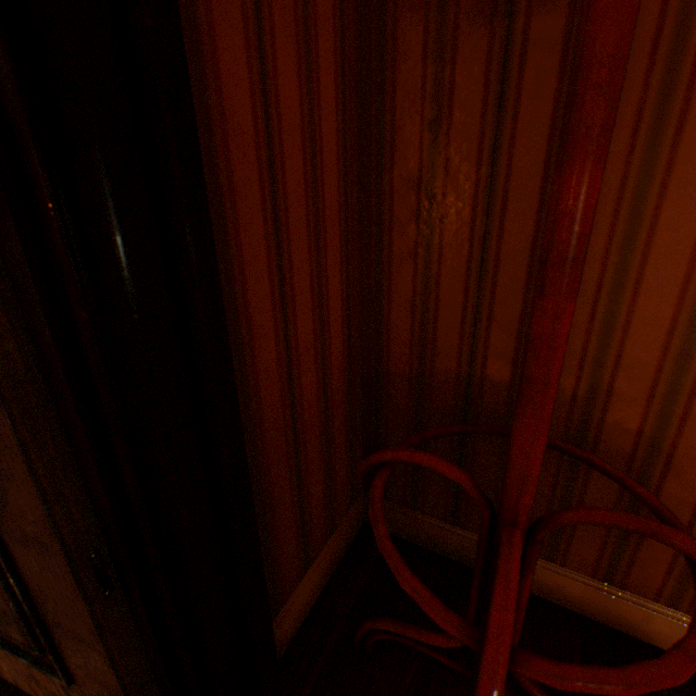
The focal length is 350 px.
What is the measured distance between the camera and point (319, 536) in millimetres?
1210

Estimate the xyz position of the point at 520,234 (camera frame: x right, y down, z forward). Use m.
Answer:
(0.46, -0.30, 0.92)

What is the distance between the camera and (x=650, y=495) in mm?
713

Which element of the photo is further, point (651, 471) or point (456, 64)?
point (651, 471)

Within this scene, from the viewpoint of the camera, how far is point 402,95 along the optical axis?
0.95m

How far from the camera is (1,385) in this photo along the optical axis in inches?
19.4

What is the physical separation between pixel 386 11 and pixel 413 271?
669 mm

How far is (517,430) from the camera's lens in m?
0.62

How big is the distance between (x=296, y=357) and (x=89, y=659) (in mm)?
792

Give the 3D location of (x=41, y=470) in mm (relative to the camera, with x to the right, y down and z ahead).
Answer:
(-486, 194, 553)

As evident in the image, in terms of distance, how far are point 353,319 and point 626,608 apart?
1261 mm

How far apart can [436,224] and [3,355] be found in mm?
981

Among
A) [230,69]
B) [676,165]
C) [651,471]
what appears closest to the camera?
[230,69]

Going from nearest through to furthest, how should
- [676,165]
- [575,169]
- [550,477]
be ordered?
1. [575,169]
2. [676,165]
3. [550,477]

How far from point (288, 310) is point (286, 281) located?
0.07m

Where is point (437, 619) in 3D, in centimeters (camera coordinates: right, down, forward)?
(13, 40, 51)

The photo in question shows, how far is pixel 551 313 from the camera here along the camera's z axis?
53 cm

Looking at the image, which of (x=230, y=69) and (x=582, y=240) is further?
(x=230, y=69)

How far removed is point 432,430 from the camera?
95 cm

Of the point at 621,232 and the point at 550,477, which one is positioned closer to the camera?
the point at 621,232

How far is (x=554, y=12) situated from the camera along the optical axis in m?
0.76

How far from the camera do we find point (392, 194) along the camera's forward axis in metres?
1.05

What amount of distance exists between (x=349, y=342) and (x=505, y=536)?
2.43 ft
